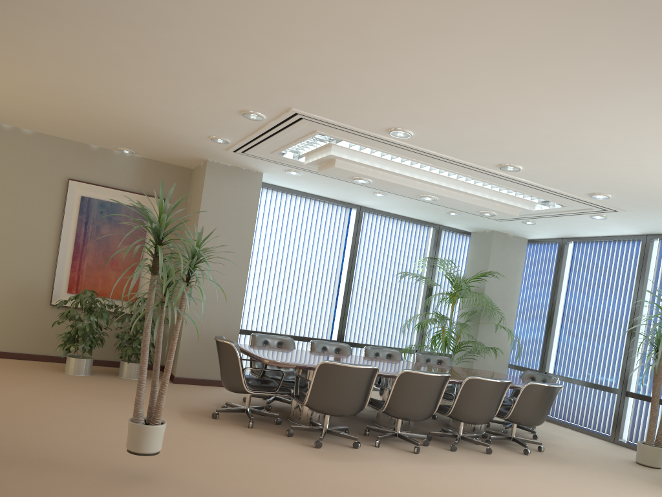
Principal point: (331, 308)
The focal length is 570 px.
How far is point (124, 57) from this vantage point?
14.5 feet

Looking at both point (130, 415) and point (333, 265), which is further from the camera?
point (333, 265)

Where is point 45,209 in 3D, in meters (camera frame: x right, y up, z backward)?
(-3.85, 1.34, -7.68)

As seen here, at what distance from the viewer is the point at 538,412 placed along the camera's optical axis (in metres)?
6.62

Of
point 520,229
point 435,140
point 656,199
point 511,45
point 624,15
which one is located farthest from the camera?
point 520,229

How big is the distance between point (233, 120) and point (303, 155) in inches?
47.0

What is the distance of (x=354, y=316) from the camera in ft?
31.6

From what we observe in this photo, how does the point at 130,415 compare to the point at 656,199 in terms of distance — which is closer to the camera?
the point at 130,415

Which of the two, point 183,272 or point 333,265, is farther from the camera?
point 333,265

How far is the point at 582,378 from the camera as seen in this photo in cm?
895

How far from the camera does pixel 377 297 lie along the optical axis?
986cm

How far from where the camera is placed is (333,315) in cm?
953

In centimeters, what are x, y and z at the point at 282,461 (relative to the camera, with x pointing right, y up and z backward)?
(-42, -130, -488)

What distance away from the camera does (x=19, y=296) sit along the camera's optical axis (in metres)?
7.63

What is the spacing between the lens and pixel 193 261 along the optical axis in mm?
3857

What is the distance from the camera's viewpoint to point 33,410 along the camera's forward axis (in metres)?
5.28

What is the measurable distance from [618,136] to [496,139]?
98 centimetres

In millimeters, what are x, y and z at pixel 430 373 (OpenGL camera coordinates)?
(1012, -646, -5775)

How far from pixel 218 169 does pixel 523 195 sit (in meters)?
4.00

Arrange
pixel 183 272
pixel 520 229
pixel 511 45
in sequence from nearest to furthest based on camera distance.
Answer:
pixel 511 45, pixel 183 272, pixel 520 229

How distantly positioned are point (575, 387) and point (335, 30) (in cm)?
741

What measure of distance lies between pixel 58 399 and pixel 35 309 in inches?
96.0

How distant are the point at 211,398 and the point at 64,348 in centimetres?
194
